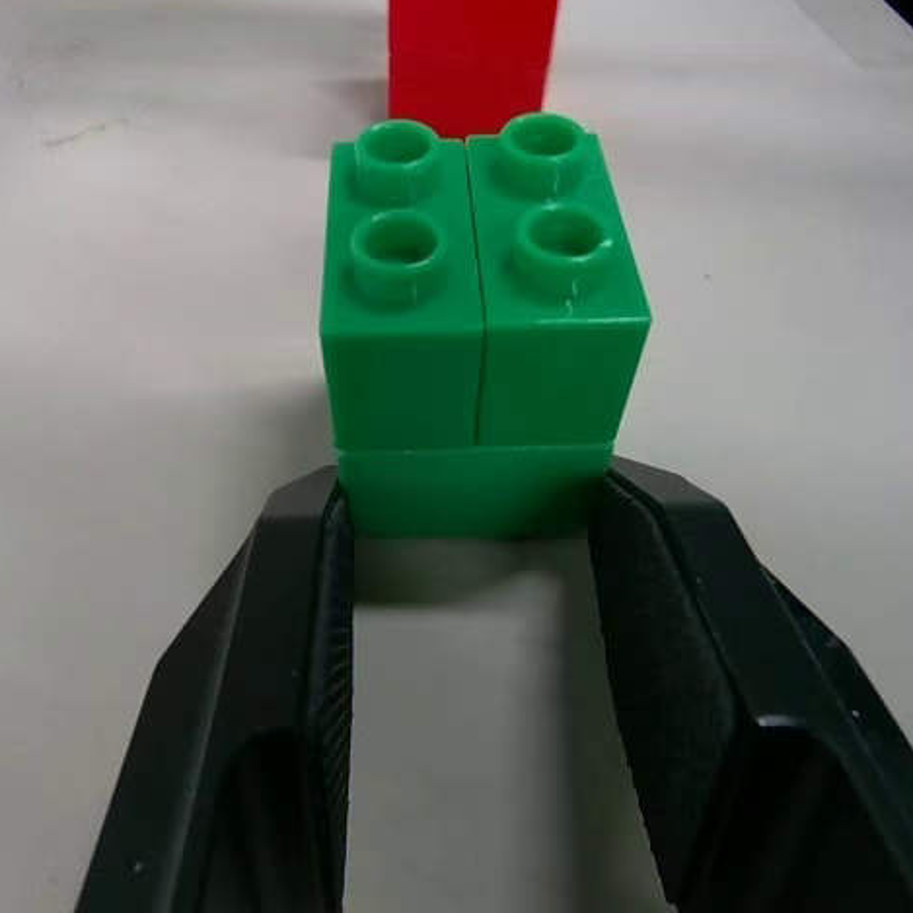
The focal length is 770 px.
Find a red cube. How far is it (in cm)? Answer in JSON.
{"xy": [472, 47], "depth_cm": 13.5}
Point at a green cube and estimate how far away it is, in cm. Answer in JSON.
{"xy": [483, 310], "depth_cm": 7.7}
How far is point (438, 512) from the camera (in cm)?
9.2
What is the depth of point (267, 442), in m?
0.101
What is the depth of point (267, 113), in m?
0.156
